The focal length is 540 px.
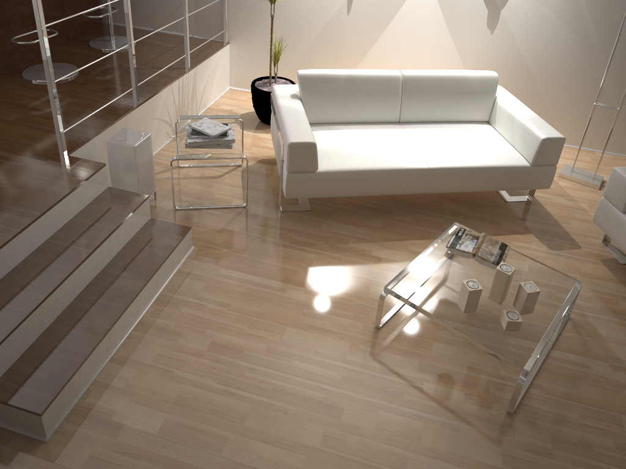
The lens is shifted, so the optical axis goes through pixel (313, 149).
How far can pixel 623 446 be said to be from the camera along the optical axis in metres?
2.17

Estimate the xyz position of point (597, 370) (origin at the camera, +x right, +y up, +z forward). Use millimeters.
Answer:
(1324, -1034, 2490)

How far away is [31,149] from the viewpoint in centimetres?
302

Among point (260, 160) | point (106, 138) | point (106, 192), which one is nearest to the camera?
point (106, 192)

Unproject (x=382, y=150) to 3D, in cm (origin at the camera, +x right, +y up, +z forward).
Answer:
(45, -1, 341)

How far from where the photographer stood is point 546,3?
162 inches

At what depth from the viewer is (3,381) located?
2.06 m

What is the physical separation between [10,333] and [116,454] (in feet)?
2.03

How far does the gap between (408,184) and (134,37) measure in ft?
9.83

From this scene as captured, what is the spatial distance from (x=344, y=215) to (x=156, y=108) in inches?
62.1

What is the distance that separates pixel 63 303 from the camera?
239 centimetres

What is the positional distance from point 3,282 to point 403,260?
79.4 inches

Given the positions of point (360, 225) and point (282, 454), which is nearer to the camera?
point (282, 454)

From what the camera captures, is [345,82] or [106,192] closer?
[106,192]

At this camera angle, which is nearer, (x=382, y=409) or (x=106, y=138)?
(x=382, y=409)

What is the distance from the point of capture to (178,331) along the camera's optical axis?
2526mm

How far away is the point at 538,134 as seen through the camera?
3382mm

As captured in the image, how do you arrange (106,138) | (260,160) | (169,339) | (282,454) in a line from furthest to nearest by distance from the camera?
(260,160), (106,138), (169,339), (282,454)

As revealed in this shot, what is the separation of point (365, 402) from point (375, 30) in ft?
10.2

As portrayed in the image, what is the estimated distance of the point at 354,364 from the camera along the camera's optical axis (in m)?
2.43

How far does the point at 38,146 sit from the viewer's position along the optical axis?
3.06 m

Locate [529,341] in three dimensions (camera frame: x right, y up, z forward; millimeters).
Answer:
(925, -826, 2291)

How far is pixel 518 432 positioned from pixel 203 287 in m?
1.59
